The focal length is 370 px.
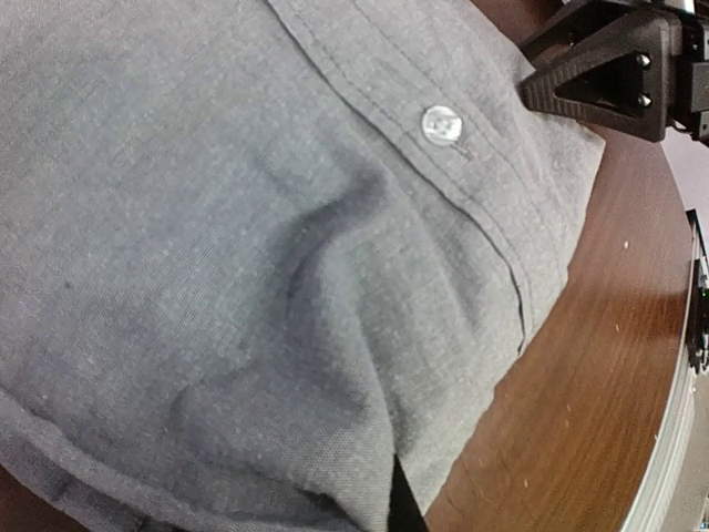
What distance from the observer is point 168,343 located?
0.085 metres

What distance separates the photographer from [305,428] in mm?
84

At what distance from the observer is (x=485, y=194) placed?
133 millimetres

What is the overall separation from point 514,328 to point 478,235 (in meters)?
0.039

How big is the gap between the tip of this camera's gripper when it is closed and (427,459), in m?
0.025

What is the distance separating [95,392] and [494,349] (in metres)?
0.125

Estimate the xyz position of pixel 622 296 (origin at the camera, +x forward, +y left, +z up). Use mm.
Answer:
(228, -189, -14)

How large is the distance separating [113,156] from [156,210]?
2.2 cm

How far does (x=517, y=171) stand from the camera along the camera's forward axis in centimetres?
14.4

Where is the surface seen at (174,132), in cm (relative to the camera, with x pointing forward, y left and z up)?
(9.4, 5.6, 4.3)

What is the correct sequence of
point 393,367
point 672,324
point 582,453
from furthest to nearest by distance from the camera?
point 672,324 > point 582,453 > point 393,367

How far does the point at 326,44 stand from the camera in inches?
4.69

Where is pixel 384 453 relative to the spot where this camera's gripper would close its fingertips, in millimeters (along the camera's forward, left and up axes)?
(-7, -4, 9)

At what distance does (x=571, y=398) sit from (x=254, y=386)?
167 millimetres

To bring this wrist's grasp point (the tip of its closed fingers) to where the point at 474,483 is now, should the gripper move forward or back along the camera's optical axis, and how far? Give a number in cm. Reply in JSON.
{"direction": "forward", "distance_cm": 3.7}

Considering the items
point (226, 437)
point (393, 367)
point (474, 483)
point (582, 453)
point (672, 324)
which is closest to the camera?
point (226, 437)

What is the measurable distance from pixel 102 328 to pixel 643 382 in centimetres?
34.1

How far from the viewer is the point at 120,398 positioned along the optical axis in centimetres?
7.7

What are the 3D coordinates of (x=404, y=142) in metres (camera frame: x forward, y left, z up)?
(0.125, -0.014, 0.047)

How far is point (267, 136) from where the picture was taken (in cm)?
10.7

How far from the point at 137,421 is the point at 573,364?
0.198 m

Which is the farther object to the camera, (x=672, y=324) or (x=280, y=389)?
(x=672, y=324)

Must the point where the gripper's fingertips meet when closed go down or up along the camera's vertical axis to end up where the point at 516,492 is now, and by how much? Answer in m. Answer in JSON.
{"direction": "down", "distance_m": 0.046}

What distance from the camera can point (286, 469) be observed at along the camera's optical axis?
79 millimetres

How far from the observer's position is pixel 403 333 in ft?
0.345

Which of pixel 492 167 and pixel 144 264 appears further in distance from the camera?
pixel 492 167
